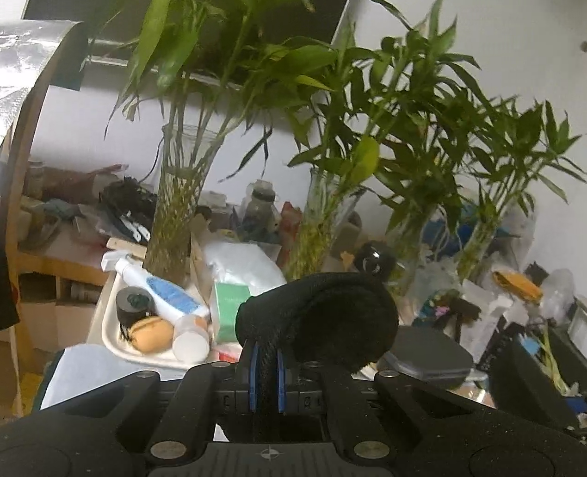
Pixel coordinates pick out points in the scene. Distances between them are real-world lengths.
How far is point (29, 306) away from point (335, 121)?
851 millimetres

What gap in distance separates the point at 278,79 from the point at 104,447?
1.508 feet

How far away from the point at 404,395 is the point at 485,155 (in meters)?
0.77

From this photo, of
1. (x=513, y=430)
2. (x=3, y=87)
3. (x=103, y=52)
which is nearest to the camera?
(x=513, y=430)

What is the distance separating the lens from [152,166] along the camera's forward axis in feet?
3.34

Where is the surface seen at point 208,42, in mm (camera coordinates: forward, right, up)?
(430, -117, 288)

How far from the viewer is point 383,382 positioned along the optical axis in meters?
0.09

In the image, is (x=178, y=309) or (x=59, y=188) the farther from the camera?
(x=59, y=188)

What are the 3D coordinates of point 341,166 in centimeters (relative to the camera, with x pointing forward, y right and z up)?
(56.4, 8.1, 12.0)

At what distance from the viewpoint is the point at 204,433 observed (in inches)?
2.39

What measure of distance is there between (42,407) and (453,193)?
31.05 inches

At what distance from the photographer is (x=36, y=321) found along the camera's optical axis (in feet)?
2.32

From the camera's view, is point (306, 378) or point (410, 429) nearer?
point (410, 429)

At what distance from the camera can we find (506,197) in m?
0.74

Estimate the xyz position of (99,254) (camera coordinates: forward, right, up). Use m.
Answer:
(0.750, -0.475, -0.031)

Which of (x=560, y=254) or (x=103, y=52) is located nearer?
(x=103, y=52)

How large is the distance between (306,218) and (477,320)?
484mm

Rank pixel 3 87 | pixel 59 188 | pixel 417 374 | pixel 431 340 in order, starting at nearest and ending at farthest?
pixel 3 87 < pixel 417 374 < pixel 431 340 < pixel 59 188

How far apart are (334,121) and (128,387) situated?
21.73 inches

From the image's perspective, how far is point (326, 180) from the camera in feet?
1.91

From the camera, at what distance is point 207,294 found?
549mm

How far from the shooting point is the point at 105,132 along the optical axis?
931 mm

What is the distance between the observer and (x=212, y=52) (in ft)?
1.43
